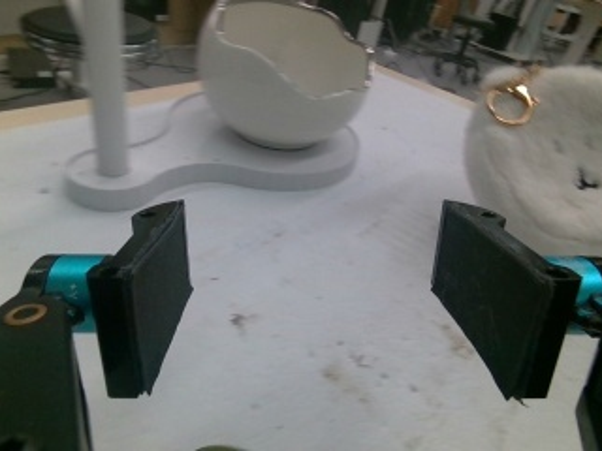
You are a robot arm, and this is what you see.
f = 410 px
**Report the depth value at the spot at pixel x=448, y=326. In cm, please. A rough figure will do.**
Roughly 23 centimetres.

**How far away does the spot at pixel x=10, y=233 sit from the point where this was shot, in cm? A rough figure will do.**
Roughly 22 centimetres.

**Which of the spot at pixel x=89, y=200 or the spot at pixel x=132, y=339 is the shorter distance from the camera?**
The spot at pixel x=132, y=339.

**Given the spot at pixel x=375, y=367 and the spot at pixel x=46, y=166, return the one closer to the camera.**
The spot at pixel x=375, y=367.

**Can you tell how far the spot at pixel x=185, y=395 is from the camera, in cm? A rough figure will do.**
Roughly 17 centimetres.

